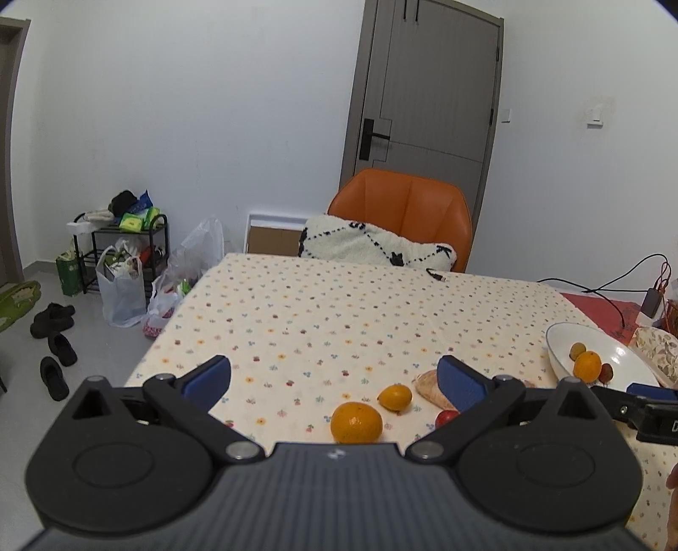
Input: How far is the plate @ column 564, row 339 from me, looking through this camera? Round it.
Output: Around 0.35 meters
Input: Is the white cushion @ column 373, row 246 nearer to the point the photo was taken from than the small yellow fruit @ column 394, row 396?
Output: No
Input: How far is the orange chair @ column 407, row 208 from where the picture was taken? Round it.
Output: Around 1.01 meters
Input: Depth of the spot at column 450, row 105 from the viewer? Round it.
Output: Around 1.50 meters
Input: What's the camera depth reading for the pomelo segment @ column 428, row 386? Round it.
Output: Around 0.28 meters
